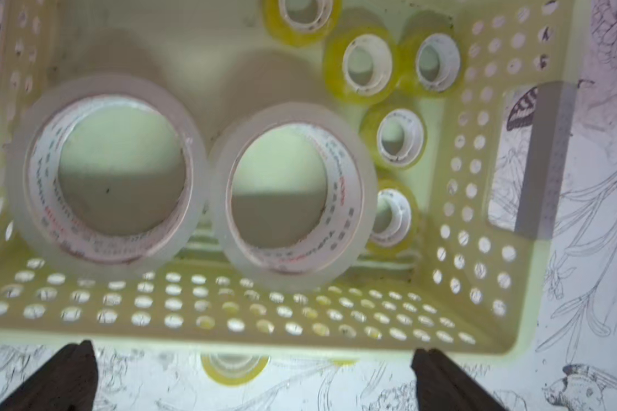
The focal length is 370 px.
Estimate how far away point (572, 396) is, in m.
0.322
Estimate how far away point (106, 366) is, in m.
0.234
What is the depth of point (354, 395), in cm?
27.5
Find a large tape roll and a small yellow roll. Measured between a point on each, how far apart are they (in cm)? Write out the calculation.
Large tape roll: at (79, 250), depth: about 19.1 cm
Small yellow roll: at (299, 27), depth: about 23.5 cm
Offset in the image plane: about 17.0 cm
Depth offset = 23.5 - 19.1 = 4.4 cm
Straight-line distance = sqrt(offset in the image plane^2 + depth offset^2) = sqrt(17.0^2 + 4.4^2) = 17.6 cm
